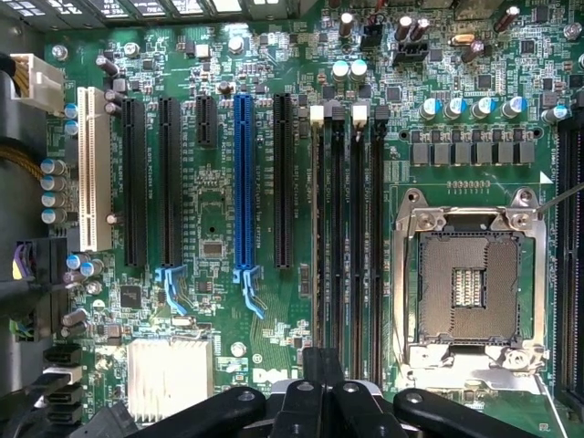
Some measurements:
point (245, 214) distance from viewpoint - 18.6cm.
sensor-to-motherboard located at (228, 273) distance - 19.7cm.
